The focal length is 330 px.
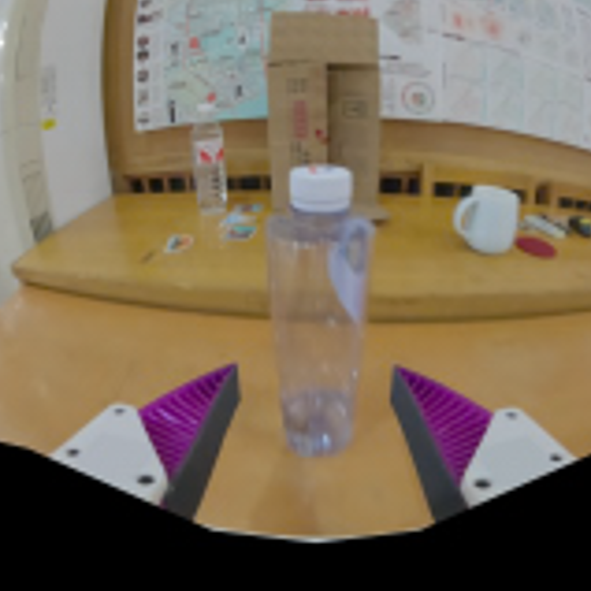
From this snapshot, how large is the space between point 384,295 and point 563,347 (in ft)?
0.90

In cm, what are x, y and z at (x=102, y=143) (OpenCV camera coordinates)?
(-57.5, -41.4, 74.4)

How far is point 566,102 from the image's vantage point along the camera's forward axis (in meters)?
0.54

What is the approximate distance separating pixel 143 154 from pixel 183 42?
0.35 m

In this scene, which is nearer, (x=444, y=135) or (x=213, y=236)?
(x=213, y=236)

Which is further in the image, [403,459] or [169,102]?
[169,102]

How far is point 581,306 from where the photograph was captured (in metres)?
0.37

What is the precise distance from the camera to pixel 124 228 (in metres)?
0.60

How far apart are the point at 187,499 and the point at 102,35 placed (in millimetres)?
1075

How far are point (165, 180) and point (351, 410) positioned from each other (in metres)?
0.88

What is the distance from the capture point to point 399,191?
2.656 ft

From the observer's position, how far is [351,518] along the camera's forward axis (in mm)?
210

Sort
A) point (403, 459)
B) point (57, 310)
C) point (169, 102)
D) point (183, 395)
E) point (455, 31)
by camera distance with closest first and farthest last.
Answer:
point (183, 395) → point (403, 459) → point (57, 310) → point (455, 31) → point (169, 102)

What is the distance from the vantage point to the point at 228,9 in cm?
57.2

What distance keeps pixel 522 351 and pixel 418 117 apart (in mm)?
605

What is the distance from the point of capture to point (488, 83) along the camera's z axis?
584mm

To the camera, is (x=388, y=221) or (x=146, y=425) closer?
(x=146, y=425)

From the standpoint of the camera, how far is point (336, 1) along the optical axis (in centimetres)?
53.6

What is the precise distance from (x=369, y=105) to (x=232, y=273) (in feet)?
1.39

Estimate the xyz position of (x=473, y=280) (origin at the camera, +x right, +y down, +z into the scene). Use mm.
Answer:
(246, -14, 404)

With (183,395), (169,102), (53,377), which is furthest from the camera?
(169,102)

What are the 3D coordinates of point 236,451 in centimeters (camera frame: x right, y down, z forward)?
(-5.5, 14.4, 26.9)

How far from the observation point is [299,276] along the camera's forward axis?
17.2 cm
